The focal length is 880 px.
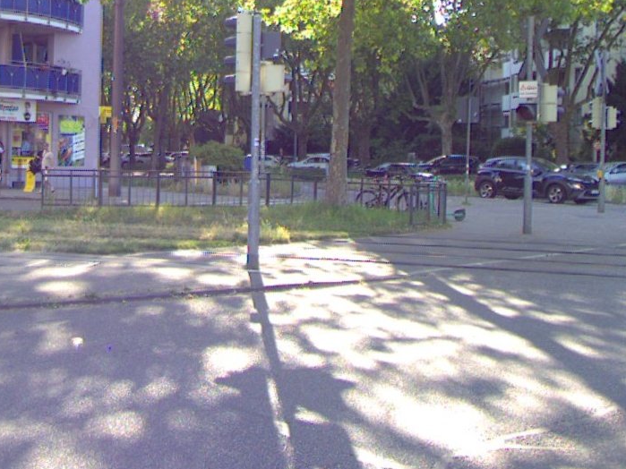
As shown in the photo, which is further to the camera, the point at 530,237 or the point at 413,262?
the point at 530,237

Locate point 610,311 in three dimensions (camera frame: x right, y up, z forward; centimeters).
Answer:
(289, -71, 969)

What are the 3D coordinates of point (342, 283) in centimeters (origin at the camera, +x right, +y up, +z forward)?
(32, -55, 1094)

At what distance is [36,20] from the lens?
32379mm

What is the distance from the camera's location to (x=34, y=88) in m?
31.5

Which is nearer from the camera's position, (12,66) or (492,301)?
(492,301)

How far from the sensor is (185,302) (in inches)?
369

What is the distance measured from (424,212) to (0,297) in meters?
13.2

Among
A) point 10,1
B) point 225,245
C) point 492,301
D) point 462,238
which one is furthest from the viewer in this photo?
point 10,1

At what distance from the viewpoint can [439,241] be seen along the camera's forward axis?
16.1 meters

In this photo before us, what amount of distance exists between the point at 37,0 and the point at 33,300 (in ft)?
82.6

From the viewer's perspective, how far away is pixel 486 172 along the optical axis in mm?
33936

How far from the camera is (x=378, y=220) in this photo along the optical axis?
1922 centimetres

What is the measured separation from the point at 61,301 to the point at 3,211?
422 inches

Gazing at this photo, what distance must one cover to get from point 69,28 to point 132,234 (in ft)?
70.6

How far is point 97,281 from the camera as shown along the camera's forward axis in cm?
989

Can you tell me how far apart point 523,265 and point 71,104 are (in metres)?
24.9

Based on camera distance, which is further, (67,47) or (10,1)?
(67,47)

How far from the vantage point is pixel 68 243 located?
1375cm

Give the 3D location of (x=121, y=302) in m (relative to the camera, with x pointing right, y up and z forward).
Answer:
(-2.01, -0.69, 9.12)

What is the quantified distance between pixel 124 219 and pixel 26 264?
5593 millimetres

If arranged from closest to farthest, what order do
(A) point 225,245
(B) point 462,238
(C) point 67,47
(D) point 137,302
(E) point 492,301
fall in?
(D) point 137,302 → (E) point 492,301 → (A) point 225,245 → (B) point 462,238 → (C) point 67,47

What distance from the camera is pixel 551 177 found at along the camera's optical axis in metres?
32.2
